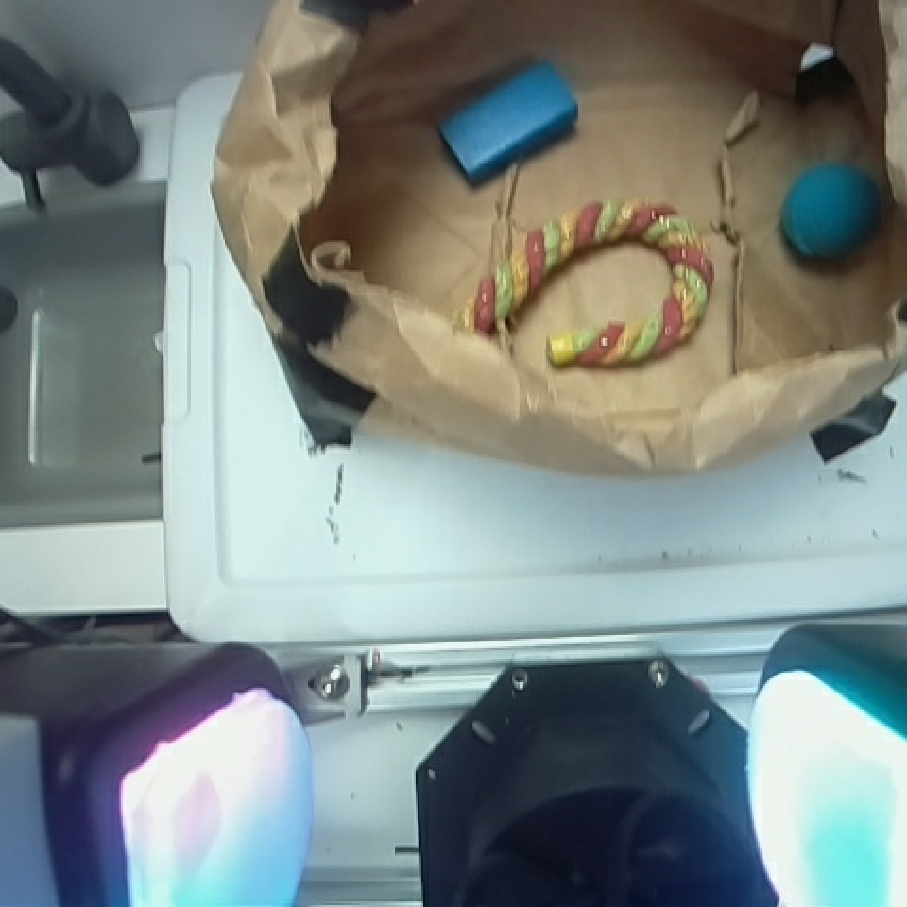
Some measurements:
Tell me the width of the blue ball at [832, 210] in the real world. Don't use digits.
four centimetres

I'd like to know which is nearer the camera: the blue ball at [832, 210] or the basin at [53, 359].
the blue ball

